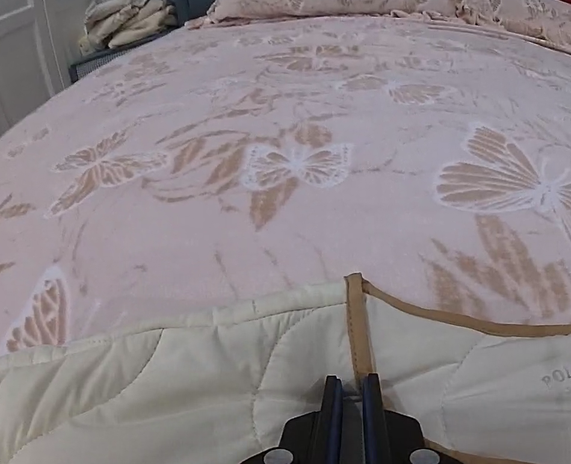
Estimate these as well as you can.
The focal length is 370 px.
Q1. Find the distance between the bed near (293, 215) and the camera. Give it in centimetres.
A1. 18.0 cm

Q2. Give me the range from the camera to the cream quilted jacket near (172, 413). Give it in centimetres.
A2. 10.6 cm

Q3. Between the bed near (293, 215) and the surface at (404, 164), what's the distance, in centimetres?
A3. 7.8 cm

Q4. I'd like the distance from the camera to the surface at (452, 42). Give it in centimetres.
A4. 54.7 cm

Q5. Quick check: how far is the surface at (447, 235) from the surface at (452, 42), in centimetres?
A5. 55.9 cm

